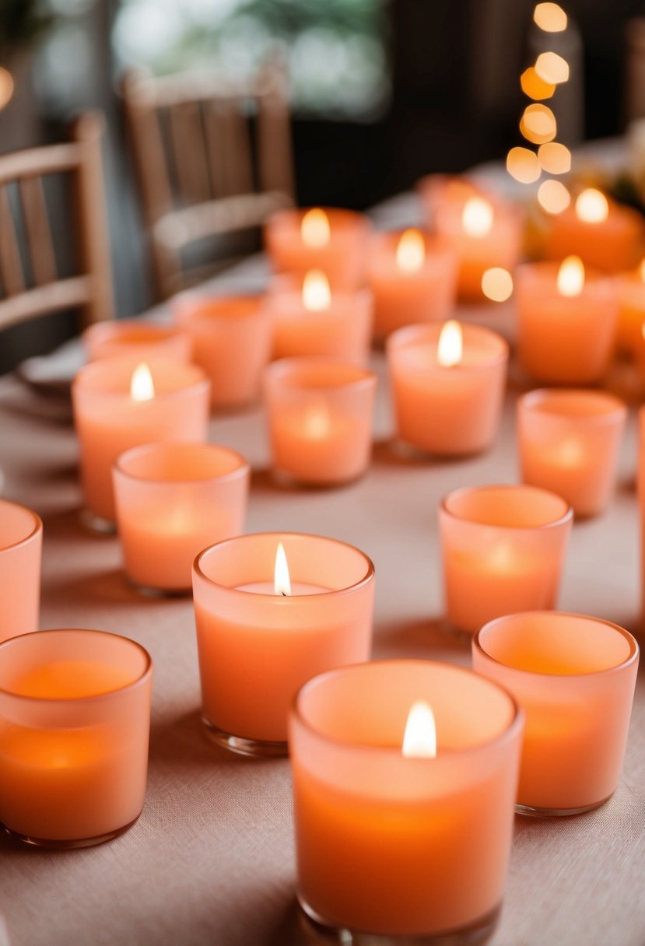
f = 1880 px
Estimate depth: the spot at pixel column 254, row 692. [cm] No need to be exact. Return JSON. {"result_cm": 69}
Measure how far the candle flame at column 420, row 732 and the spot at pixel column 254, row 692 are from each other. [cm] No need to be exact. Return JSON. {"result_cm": 11}
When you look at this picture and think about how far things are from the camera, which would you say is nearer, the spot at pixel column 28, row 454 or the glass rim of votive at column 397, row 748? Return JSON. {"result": "glass rim of votive at column 397, row 748"}
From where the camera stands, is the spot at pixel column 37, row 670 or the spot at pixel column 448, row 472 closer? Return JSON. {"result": "spot at pixel column 37, row 670"}
